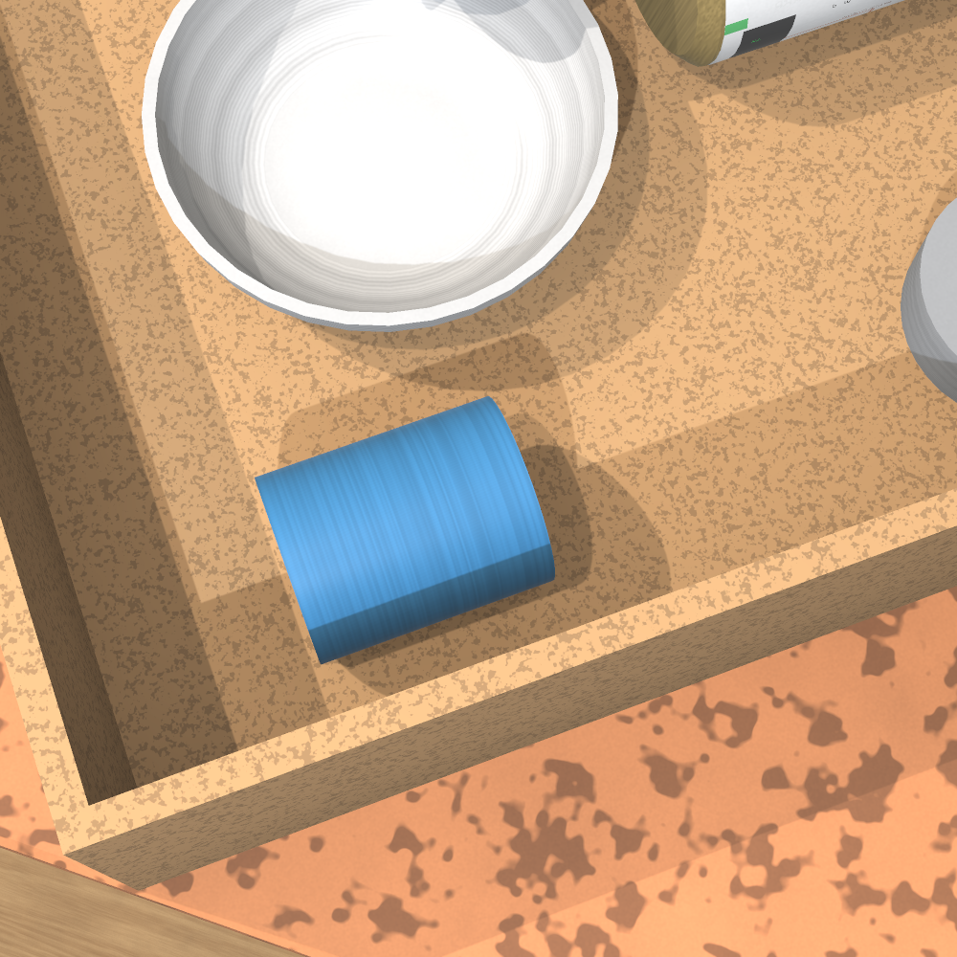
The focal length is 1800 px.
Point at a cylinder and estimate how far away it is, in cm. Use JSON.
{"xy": [408, 528], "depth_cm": 36.1}
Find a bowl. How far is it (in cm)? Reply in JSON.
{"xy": [379, 148], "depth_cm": 42.8}
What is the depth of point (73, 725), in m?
0.328
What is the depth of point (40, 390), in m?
0.413
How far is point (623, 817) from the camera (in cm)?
38.8
